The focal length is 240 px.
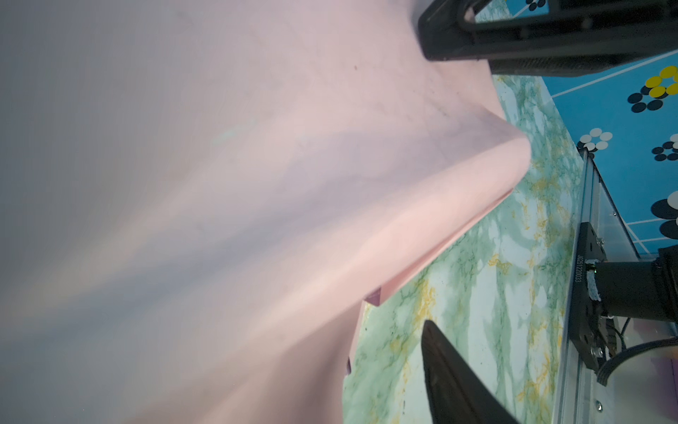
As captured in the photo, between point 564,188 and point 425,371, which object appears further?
point 564,188

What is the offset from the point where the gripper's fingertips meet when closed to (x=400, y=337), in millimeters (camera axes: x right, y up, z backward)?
(30, -29, -50)

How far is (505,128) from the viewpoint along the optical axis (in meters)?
0.091

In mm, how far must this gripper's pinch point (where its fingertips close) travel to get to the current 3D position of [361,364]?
46

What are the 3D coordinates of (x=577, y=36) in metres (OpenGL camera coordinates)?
(0.068, 0.046, -0.072)

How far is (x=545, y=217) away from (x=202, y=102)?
1.246ft

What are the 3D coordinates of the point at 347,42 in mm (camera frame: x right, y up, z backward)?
(-2, 36, -60)

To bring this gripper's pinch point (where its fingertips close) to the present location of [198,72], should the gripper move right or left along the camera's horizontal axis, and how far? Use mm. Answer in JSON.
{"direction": "left", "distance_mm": 25}

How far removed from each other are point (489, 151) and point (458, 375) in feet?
0.205

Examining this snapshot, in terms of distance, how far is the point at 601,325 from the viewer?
0.283m

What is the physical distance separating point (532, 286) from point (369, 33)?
28.6 centimetres

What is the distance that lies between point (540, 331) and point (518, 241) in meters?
0.083

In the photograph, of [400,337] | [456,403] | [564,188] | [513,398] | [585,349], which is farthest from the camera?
[564,188]

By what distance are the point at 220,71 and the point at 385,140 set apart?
0.035 m

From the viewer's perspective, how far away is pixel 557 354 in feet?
0.798

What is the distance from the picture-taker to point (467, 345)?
0.571 ft

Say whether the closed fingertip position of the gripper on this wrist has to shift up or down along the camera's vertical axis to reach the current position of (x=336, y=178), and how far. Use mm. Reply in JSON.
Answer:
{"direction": "up", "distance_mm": 54}

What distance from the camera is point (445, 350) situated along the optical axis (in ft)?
0.249

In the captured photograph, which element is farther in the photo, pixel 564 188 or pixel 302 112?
pixel 564 188

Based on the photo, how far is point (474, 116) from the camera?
8.7cm

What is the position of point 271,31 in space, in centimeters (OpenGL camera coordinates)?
(-1.6, 3.1, -4.7)

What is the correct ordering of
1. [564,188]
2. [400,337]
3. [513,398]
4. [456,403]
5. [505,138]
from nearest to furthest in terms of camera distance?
[456,403], [505,138], [400,337], [513,398], [564,188]

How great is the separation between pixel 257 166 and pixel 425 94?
0.058m

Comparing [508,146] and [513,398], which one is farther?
[513,398]

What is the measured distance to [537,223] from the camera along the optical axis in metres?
0.286

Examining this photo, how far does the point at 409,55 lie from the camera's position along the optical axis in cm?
7.8

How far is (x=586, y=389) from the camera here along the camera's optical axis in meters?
0.260
